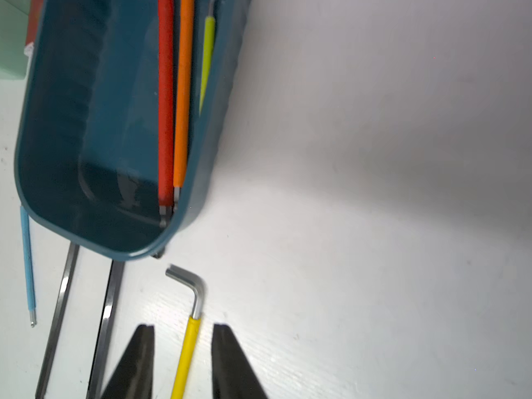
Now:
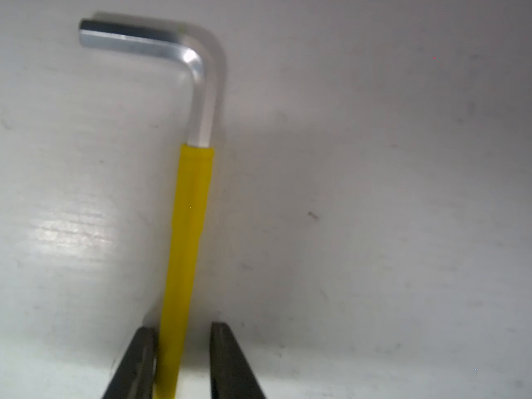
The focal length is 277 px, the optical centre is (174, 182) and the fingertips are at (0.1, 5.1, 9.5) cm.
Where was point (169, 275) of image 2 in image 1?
[181, 352]
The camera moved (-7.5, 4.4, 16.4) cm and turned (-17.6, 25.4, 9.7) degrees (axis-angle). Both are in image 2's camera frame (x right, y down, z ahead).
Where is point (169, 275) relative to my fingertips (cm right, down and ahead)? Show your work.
In image 1: (181, 352)
Lens distortion: small, but non-square pixels can throw off triangulation
Depth ≈ 7.5 cm
Right of the camera ≈ -0.1 cm
Down from the camera ≈ 2.3 cm
Offset = (right, down, depth) − fingertips = (-0.1, 2.3, 7.5) − (0.1, 5.1, 9.5) = (-0.2, -2.8, -2.0) cm
Between the fingers? no
